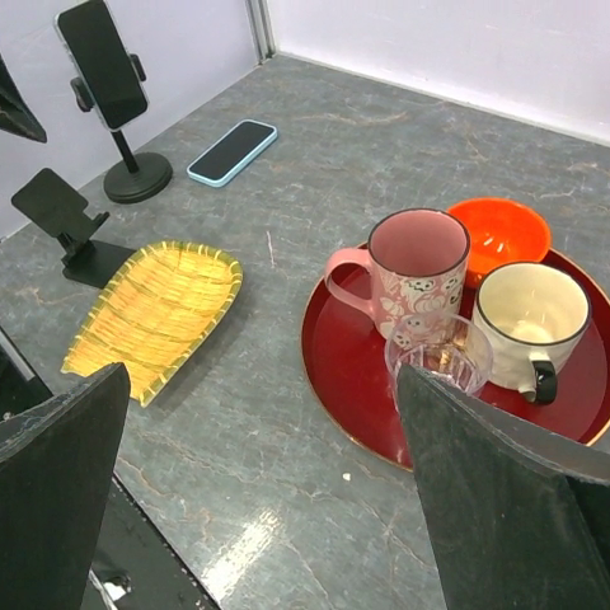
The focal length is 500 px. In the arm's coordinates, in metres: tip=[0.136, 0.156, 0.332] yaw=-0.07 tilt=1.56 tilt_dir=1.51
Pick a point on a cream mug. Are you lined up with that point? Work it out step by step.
Cream mug: pixel (531, 308)
Going straight down, the gripper lands at: (347, 585)
Error right in the image ≈ 0.197 m
Error up in the image ≈ 0.210 m
Image right, in the arm's axes = (cos(yaw), sin(yaw)) = (cos(-0.07), sin(-0.07)) = (0.998, -0.070)
Image up, in the arm's axes = (-sin(yaw), cos(yaw)) = (0.070, 0.998)
Move = error right × image right + error up × image up = 0.197 × (0.998, -0.070) + 0.210 × (0.070, 0.998) = (0.211, 0.196) m
Target = tip + move = (0.136, 0.156) + (0.211, 0.196) = (0.347, 0.352) m
Distance to move = √(0.211² + 0.196²) = 0.288 m
Lined up (within 0.02 m)? 0.288 ≥ 0.02, so no
